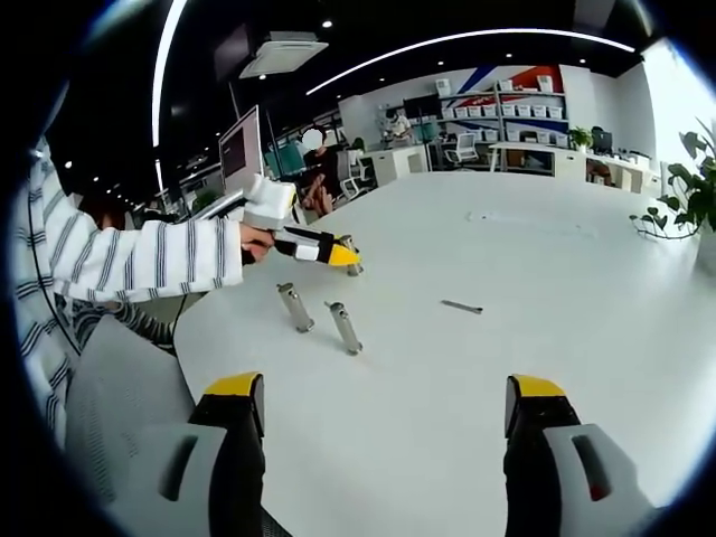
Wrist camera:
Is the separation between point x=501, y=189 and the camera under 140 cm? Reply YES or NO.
YES

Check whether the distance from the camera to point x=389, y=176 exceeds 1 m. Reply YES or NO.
YES

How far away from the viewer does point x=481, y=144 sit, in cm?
The depth is 405.0 cm.

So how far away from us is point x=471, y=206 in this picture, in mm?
That's 546 mm.

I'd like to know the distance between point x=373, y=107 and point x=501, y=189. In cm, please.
Just about 595.6 cm.

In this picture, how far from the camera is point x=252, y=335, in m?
About 0.304 m.

